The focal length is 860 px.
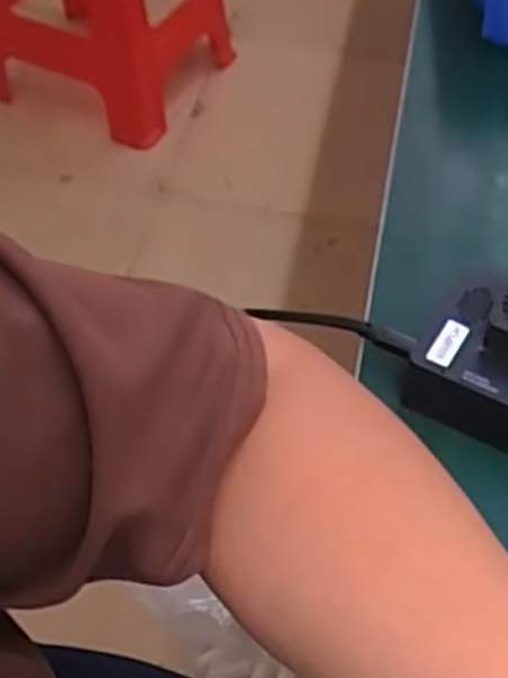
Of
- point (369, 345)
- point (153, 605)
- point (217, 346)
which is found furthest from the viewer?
point (153, 605)

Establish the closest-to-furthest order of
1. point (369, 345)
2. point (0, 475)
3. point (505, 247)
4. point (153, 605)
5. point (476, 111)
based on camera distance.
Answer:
point (0, 475)
point (369, 345)
point (505, 247)
point (476, 111)
point (153, 605)

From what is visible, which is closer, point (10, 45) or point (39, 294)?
point (39, 294)

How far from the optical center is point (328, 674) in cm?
27.4

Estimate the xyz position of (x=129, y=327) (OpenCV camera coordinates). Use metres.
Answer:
(-0.040, -0.003, 0.289)

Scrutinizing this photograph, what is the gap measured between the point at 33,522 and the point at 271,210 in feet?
4.27

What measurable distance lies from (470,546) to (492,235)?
0.24m

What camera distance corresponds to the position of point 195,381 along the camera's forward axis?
288 mm

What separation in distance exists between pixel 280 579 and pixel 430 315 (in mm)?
170

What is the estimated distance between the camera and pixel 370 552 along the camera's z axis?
26.4 cm

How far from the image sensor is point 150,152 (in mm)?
1644

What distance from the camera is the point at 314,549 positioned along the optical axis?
0.892 feet

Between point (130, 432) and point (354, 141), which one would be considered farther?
point (354, 141)

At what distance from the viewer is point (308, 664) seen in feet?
0.93

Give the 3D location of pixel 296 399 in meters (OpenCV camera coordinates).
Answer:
(0.015, 0.022, 0.309)

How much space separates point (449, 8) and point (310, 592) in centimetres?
44.0

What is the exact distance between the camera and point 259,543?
0.29m

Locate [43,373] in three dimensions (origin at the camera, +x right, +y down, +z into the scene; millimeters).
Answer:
(-59, 11, 257)

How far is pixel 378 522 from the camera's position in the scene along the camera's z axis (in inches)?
10.59

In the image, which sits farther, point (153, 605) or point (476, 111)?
point (153, 605)

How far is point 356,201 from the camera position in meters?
1.47

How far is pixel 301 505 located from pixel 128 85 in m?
1.44
